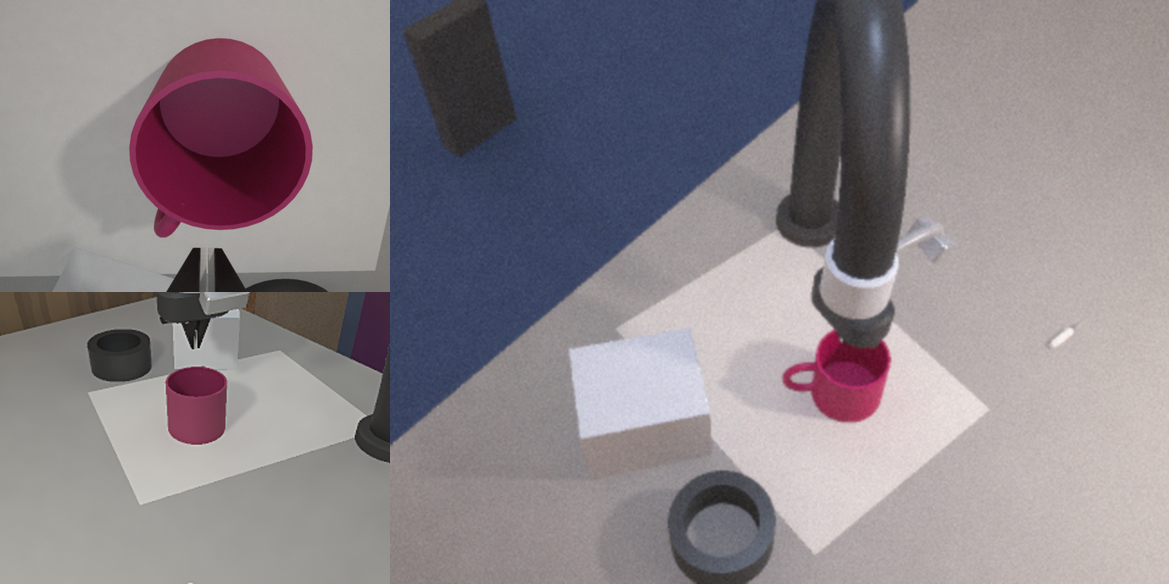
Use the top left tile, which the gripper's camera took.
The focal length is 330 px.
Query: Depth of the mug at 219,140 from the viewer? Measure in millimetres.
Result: It's roughly 226 millimetres from the lens.
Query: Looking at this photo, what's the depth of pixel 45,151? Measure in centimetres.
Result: 24 centimetres or so.
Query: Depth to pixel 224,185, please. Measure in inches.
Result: Approximately 8 inches.
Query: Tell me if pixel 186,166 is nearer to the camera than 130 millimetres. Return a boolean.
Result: false
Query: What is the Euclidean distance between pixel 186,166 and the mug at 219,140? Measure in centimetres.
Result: About 3 centimetres apart.
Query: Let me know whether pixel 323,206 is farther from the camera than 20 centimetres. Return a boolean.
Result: true
